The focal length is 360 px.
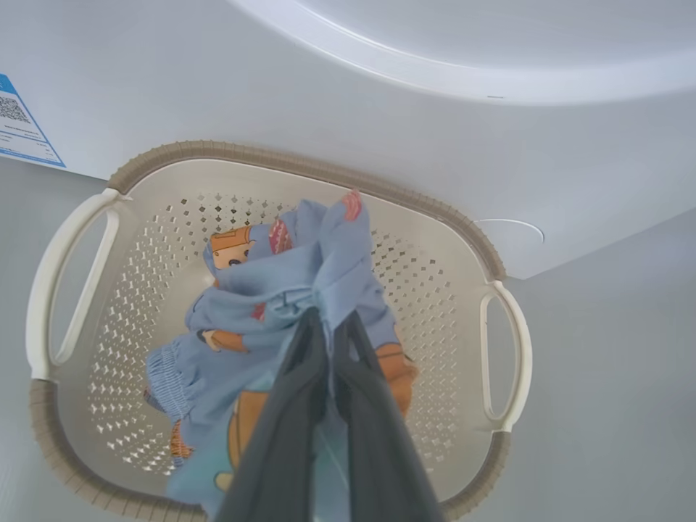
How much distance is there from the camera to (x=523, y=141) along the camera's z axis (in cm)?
24.0

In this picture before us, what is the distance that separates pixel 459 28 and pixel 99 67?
0.213 metres

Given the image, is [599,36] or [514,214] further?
[514,214]

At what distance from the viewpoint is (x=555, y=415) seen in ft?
1.347

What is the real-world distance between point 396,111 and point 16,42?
0.757ft

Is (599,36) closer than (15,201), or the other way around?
(599,36)

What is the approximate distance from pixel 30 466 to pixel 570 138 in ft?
1.516

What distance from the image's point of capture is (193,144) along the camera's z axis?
0.239 meters

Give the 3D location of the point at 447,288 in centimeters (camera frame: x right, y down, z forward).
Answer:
(8.8, 2.4, 31.7)

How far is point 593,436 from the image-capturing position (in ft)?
1.364

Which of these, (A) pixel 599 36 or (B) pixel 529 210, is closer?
(A) pixel 599 36

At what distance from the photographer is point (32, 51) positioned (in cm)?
19.6

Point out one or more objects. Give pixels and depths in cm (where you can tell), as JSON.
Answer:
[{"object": "clothes", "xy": [283, 289]}, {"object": "basket", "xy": [283, 162], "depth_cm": 26.4}]

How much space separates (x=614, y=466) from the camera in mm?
409

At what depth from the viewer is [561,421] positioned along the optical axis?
410 mm

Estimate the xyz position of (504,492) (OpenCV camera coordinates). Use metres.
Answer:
(0.157, 0.234, 0.360)

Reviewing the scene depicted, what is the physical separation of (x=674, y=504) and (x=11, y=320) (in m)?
0.731

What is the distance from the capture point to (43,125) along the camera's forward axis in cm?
25.5
